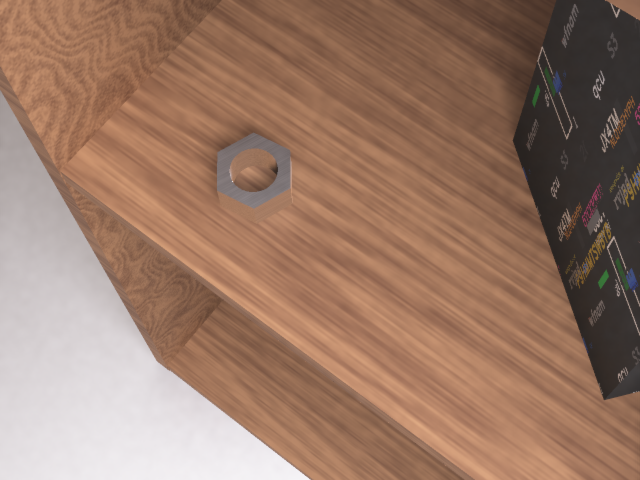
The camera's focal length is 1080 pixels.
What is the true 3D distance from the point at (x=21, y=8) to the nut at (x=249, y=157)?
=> Just about 101 mm.
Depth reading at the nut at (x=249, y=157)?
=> The depth is 388 mm.
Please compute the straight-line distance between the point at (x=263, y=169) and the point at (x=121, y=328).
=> Close to 292 mm.
